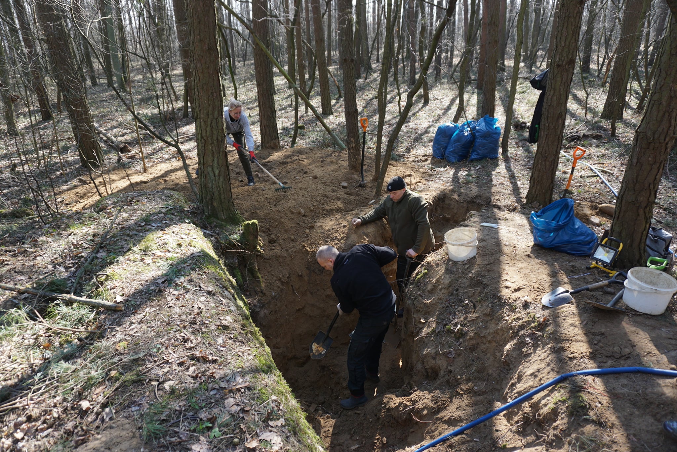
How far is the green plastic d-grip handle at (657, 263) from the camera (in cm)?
393.4
